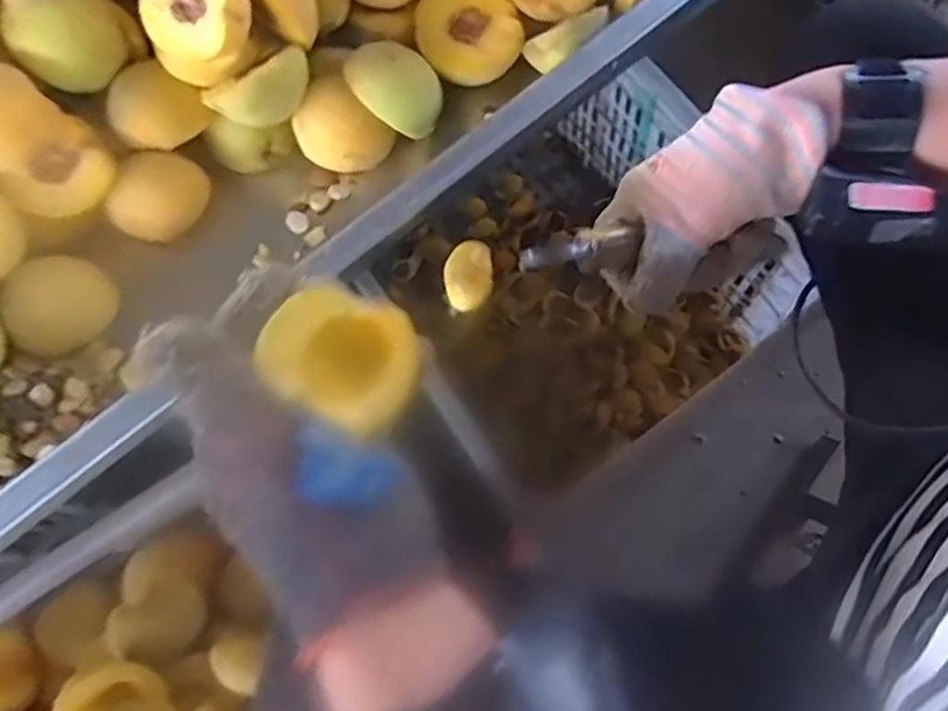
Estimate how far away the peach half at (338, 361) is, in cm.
29.4
